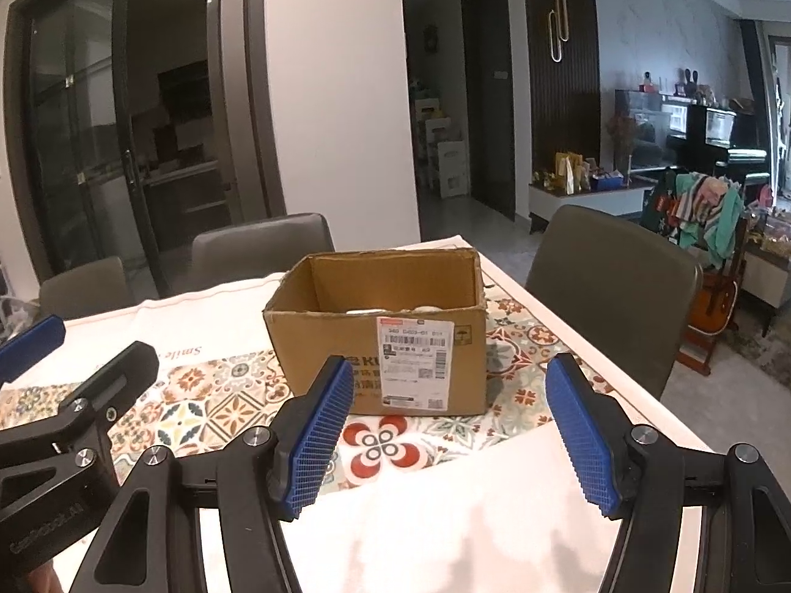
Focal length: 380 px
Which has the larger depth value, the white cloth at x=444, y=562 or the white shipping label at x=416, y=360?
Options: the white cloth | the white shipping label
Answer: the white shipping label
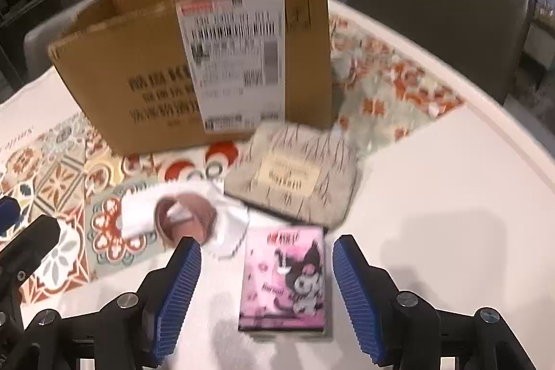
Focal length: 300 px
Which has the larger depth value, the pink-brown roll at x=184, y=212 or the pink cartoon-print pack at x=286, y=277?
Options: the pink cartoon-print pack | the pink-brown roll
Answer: the pink-brown roll
